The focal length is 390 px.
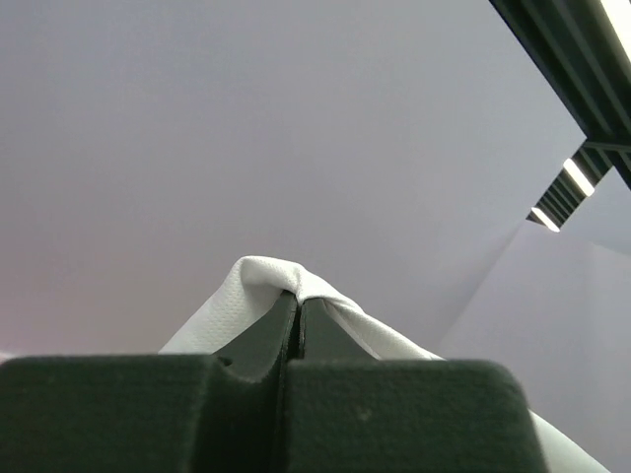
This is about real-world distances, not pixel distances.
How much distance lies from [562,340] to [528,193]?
0.379 meters

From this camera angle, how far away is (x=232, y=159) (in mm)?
697

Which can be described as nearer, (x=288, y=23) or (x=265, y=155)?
(x=288, y=23)

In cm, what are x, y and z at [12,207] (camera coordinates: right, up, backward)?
(-49.2, 5.4, -61.4)

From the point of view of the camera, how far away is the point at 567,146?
100.1 centimetres

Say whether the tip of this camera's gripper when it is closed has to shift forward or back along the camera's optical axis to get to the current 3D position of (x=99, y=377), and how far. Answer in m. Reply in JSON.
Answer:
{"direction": "back", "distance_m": 0.116}

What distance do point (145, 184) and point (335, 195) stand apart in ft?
1.184

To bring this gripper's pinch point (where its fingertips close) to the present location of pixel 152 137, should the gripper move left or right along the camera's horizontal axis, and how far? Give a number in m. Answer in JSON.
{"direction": "left", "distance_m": 0.271}

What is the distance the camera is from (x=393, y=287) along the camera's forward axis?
3.176 ft

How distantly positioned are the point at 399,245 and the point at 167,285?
0.524 m

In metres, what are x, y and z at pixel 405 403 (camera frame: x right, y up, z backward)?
(0.007, -0.013, -0.031)

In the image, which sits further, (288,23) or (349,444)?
(288,23)

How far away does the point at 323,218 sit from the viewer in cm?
81.1

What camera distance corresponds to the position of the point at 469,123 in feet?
2.783

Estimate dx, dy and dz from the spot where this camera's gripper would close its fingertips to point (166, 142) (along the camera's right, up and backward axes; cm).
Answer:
(-25.1, 18.6, -50.2)

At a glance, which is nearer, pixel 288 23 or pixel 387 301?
pixel 288 23

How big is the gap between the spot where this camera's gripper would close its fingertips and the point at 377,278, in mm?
803

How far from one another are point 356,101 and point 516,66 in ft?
1.288

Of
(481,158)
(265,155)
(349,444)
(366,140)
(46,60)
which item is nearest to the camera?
(349,444)

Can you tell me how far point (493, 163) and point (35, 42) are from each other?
35.90 inches

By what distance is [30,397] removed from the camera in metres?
0.032

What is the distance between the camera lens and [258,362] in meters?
0.074

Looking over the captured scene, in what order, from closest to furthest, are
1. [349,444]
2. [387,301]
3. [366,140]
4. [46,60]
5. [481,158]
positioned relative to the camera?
[349,444] → [46,60] → [366,140] → [481,158] → [387,301]

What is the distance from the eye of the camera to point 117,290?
719 millimetres

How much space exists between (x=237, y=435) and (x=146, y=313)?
788mm

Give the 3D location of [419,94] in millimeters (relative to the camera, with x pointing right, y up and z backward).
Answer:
(205, 297, -775)

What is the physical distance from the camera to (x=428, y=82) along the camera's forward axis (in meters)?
0.772
